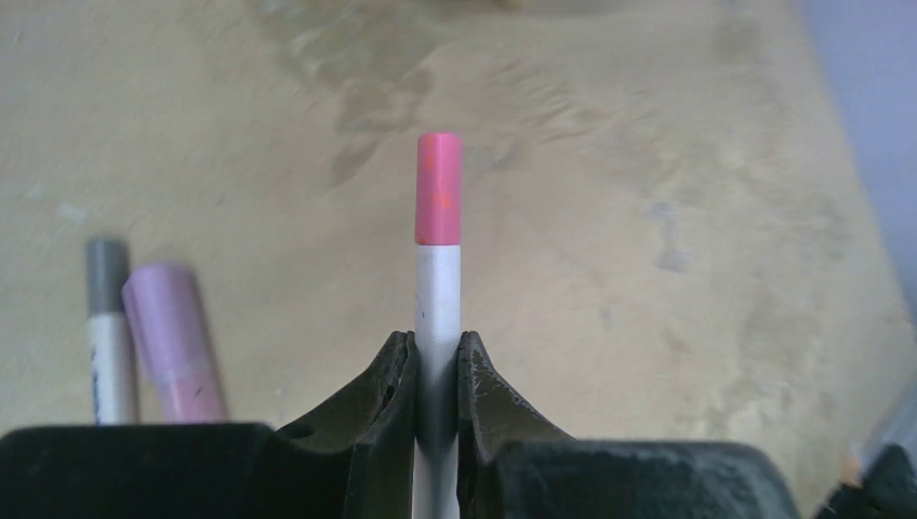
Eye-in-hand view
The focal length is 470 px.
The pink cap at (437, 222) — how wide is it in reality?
0.5 inches
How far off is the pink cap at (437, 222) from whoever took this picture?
5.0 inches
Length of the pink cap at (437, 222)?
1.2 inches
